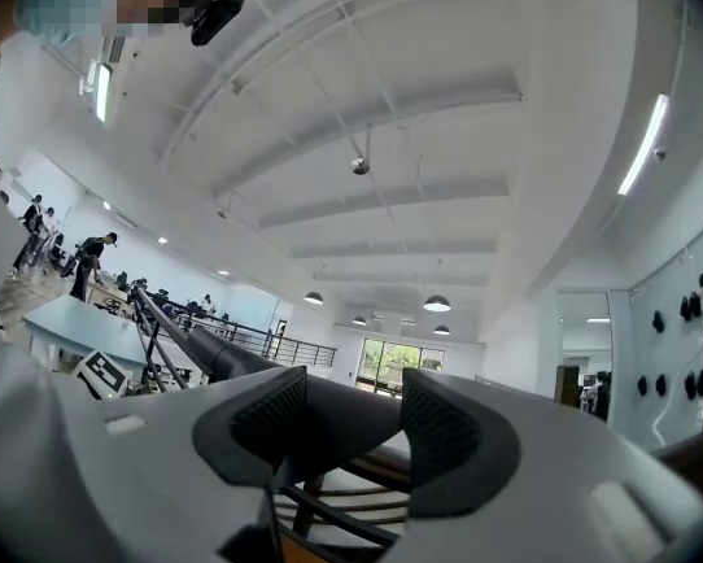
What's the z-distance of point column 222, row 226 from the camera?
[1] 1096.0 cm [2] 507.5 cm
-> [2] 507.5 cm
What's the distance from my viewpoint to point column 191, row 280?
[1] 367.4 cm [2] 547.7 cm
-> [2] 547.7 cm
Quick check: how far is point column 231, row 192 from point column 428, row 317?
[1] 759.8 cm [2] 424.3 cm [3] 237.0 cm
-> [1] 759.8 cm
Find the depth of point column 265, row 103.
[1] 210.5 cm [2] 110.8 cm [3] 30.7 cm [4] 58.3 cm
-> [1] 210.5 cm
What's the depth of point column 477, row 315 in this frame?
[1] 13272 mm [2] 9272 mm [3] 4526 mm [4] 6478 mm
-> [4] 6478 mm
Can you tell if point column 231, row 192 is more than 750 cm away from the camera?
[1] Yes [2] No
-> [2] No
